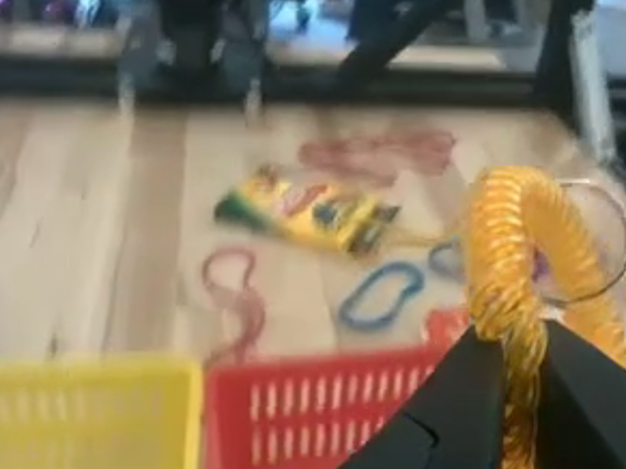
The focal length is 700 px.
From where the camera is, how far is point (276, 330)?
0.409 m

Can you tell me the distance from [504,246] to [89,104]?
0.615 meters

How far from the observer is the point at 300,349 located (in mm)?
396

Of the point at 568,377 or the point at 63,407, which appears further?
the point at 63,407

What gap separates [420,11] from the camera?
65.5 cm

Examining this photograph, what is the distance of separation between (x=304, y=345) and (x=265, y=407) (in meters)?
0.090

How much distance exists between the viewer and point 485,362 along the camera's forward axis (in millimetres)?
87

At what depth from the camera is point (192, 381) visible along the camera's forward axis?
0.968 feet

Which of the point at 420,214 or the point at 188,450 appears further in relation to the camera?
the point at 420,214

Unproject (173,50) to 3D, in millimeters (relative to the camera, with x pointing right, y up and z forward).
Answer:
(-119, 162, 649)

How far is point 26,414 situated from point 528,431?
26.7 centimetres

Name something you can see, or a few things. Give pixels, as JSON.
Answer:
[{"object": "orange coiled band", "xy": [519, 261]}]

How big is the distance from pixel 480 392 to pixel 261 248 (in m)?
0.405

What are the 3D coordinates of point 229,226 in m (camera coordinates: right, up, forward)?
(-0.055, 0.005, 0.501)

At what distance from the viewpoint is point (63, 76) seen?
2.204 feet

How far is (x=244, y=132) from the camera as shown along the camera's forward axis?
631 millimetres

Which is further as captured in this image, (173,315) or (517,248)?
(173,315)

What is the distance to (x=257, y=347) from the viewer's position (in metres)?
0.397
